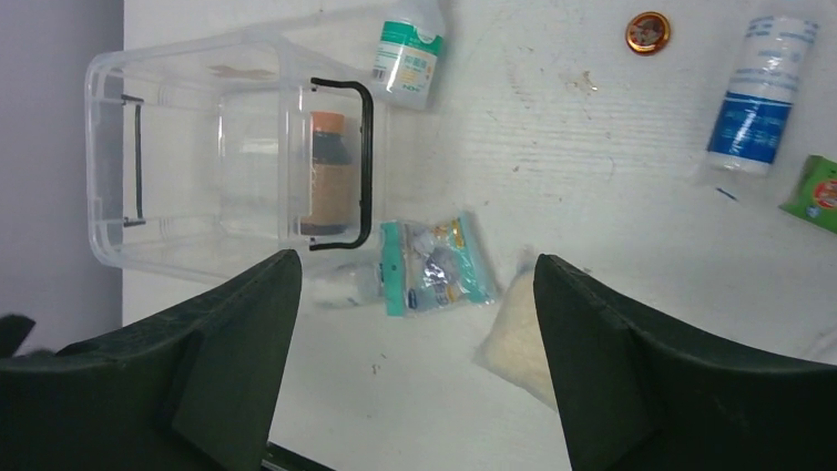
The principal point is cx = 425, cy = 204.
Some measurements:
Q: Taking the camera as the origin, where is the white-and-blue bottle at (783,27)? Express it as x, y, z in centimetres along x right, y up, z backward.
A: (18.7, 9.2, -24.8)
